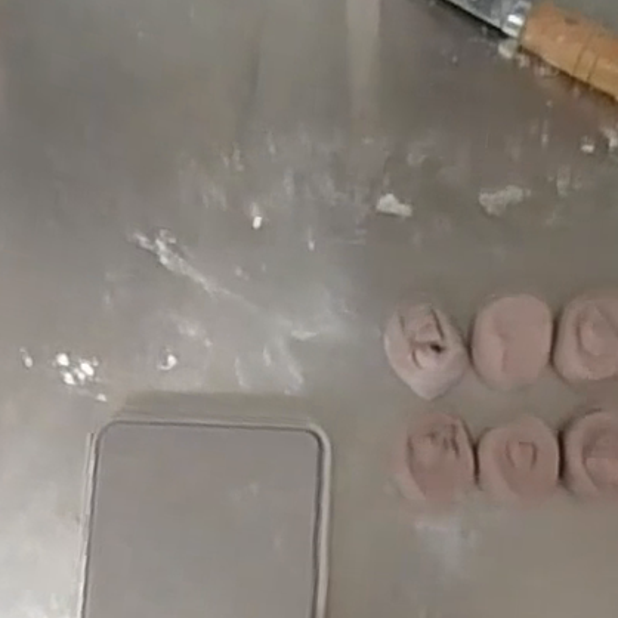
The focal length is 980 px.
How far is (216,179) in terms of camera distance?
2.004ft

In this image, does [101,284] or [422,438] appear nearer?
[422,438]

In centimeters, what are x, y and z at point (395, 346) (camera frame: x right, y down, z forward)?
(4.8, 2.1, 54.7)

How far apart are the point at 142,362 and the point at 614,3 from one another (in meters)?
0.36

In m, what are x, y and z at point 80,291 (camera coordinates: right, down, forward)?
(-0.133, -0.009, 0.600)

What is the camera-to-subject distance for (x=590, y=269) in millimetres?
582

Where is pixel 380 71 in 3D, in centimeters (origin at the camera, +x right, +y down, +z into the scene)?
(4.5, -14.5, 62.2)

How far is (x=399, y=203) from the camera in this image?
0.60 meters

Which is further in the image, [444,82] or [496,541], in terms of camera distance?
[444,82]

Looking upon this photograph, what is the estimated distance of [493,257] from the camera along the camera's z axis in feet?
1.93

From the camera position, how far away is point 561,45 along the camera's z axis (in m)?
0.59

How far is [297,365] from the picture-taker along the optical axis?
0.58 m

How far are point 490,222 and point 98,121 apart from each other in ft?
0.81

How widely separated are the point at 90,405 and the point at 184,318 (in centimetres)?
7.4

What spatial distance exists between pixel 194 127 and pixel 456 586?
315mm

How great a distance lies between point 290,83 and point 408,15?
8.6 cm

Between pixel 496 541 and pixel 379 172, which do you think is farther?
pixel 379 172

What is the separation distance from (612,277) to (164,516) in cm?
29.4

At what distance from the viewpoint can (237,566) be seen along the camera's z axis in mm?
519

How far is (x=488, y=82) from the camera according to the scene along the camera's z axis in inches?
24.29

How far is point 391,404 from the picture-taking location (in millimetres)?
575
